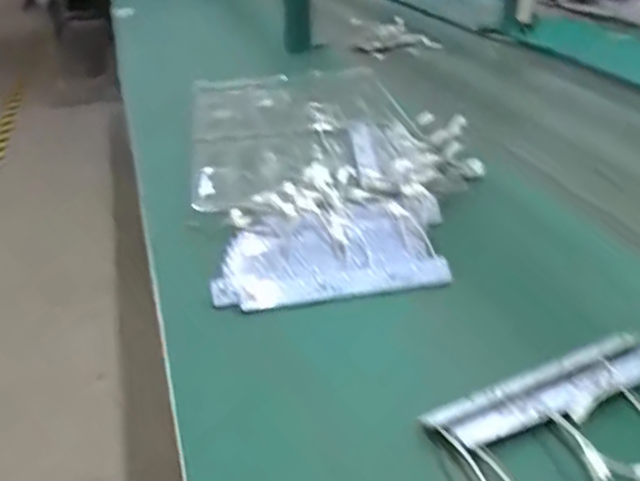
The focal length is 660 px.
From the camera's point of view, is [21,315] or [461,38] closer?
[461,38]

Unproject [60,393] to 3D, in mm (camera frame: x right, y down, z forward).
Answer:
(-637, 376, 1624)

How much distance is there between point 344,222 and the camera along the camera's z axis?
2.189 ft

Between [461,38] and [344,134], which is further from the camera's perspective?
[461,38]

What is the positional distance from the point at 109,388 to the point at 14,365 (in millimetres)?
249

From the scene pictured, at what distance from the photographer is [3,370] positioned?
5.344ft

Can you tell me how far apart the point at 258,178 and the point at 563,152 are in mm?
387

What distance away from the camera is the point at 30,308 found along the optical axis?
1.777m

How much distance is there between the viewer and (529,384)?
480 mm

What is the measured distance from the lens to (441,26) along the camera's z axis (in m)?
1.533

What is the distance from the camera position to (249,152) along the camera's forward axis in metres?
0.904

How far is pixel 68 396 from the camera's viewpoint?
1625 millimetres

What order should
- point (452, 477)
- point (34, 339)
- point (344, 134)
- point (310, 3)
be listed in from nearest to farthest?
point (452, 477), point (344, 134), point (310, 3), point (34, 339)

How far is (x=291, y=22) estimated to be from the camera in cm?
142.4

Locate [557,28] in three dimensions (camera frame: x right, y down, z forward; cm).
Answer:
(53.7, -47.9, 149.5)

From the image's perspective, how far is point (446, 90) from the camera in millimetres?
1510

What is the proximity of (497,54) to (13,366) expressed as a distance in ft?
4.524

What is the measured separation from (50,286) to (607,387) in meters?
1.680

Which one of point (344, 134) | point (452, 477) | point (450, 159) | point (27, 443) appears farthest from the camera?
point (27, 443)

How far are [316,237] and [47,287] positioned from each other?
4.667 feet

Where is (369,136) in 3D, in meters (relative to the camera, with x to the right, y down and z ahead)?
(0.065, -0.137, 0.875)

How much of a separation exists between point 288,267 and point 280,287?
27 millimetres

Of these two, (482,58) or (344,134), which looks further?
(482,58)
